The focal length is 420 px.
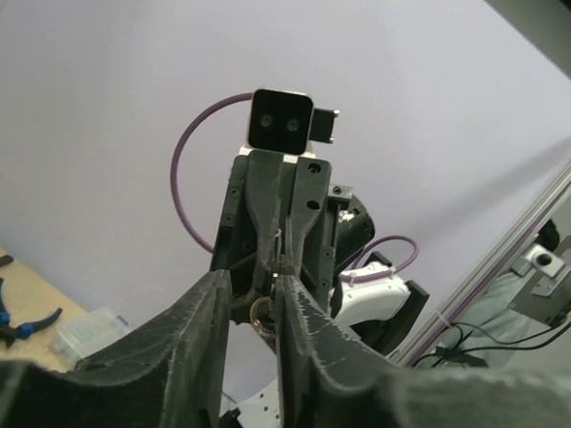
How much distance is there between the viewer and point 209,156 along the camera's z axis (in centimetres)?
79.8

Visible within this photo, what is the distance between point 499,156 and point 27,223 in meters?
0.931

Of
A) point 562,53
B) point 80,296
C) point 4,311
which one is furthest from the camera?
point 562,53

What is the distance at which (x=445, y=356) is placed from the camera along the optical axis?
829 millimetres

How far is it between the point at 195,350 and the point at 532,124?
2.870ft

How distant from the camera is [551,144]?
0.795 m

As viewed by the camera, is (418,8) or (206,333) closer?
(206,333)

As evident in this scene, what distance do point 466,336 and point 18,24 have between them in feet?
3.496

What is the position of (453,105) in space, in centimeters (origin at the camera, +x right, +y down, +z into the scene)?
(31.4, -20.4, 78.7)

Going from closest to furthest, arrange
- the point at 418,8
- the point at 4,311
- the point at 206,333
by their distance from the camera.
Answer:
the point at 206,333 → the point at 4,311 → the point at 418,8

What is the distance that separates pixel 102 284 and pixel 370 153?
591 mm

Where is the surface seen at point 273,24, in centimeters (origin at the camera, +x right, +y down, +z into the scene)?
(-2.2, -35.2, 77.1)

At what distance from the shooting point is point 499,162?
2.621 feet

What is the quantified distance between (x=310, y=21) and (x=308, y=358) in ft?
2.609

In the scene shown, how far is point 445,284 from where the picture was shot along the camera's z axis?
0.828 m

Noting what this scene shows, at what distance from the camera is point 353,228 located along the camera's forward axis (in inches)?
13.28

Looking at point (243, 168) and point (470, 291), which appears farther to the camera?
point (470, 291)

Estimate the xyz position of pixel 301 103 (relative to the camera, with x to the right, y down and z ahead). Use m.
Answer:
(0.011, -0.074, 0.280)

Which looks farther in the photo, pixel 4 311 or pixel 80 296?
pixel 80 296

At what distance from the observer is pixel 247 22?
0.770m

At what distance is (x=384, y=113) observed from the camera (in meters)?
0.788

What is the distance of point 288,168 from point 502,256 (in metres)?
0.696

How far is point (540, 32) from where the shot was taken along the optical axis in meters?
2.636
